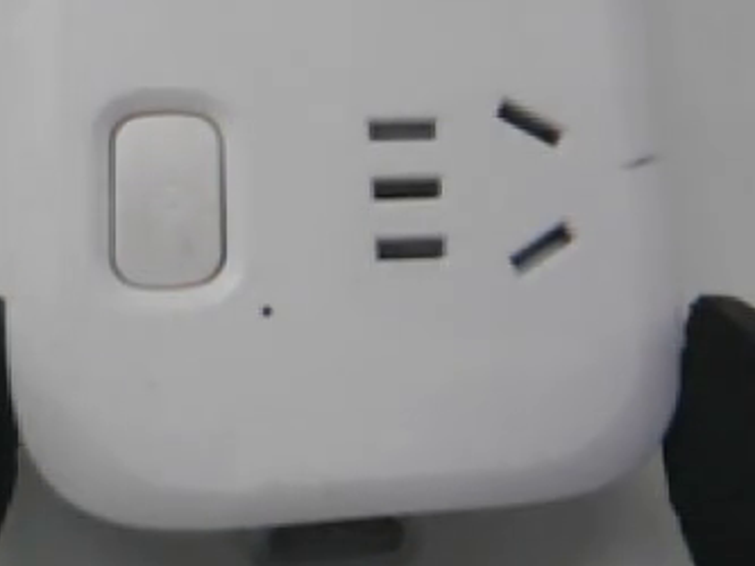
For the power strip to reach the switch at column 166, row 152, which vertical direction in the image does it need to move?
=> Up
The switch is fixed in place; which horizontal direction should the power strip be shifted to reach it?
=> Left
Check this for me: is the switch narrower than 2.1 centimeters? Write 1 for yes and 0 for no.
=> 1
